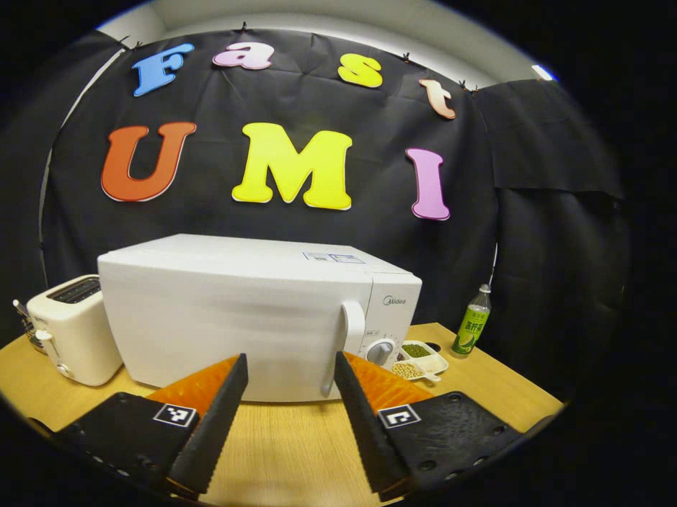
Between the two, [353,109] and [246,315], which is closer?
[246,315]

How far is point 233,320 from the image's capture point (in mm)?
221

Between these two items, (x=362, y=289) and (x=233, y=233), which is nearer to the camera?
(x=362, y=289)

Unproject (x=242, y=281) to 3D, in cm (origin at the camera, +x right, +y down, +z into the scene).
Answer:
(-9.6, 3.2, 21.6)

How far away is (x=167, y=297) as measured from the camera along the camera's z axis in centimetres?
19.4

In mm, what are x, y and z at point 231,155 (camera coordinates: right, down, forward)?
(-301, -334, 565)

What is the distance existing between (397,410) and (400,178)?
775 millimetres

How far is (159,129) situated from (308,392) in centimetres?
86.5

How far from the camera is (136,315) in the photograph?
18.4 centimetres

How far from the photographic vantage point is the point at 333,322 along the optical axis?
0.255 metres

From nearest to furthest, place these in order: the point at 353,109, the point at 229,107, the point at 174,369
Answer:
1. the point at 174,369
2. the point at 229,107
3. the point at 353,109

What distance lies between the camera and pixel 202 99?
1.621 ft

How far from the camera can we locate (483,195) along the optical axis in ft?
2.859

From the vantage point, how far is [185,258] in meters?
0.212

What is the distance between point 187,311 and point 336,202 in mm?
559

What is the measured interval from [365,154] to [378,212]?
0.226 m

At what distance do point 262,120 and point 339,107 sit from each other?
0.276 metres

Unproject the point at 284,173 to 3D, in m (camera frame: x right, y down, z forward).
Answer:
(-0.151, -0.271, 0.627)

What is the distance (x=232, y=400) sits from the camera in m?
0.090

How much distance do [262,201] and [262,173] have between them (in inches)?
3.84

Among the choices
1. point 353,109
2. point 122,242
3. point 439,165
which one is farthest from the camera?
point 439,165

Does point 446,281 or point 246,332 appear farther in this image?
point 446,281

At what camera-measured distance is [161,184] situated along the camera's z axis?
491mm
